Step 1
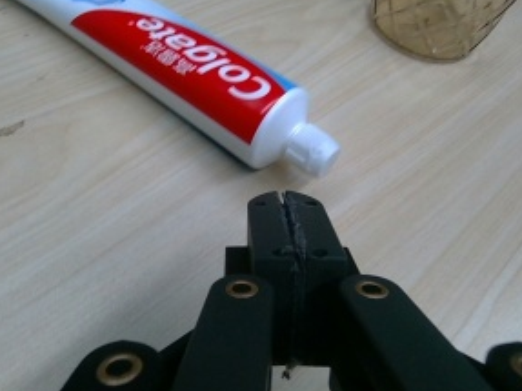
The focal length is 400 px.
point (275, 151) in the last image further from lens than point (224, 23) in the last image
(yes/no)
no
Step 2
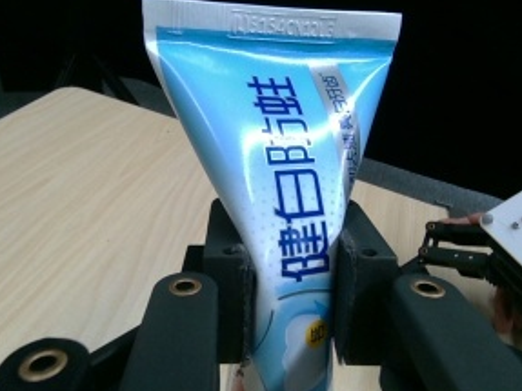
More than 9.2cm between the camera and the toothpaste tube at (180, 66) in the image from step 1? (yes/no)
yes
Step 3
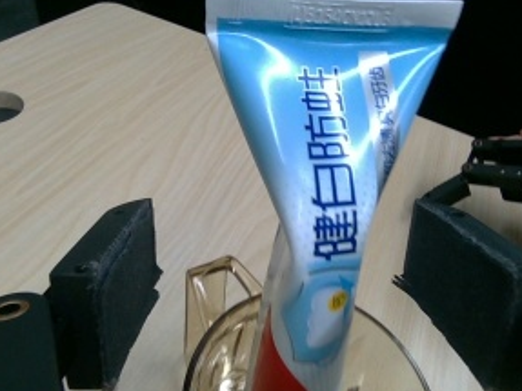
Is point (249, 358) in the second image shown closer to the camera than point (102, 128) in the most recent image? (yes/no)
yes
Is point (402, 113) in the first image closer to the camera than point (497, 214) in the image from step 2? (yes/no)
yes
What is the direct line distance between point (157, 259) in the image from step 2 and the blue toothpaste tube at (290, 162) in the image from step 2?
26.3cm
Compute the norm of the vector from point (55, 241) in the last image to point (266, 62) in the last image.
21.8cm
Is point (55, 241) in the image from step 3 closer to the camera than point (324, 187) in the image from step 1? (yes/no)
no
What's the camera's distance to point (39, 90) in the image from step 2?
145.9cm
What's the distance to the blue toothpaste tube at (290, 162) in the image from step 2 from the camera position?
8.7cm
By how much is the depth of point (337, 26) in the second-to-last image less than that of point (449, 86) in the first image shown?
13.1cm
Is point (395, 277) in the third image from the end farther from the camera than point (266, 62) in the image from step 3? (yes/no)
yes
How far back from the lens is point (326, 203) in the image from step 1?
17.3cm
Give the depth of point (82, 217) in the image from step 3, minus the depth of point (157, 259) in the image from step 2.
-5.9cm
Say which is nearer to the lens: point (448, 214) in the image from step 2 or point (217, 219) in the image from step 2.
point (217, 219) in the image from step 2
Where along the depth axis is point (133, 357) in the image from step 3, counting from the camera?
21.0cm
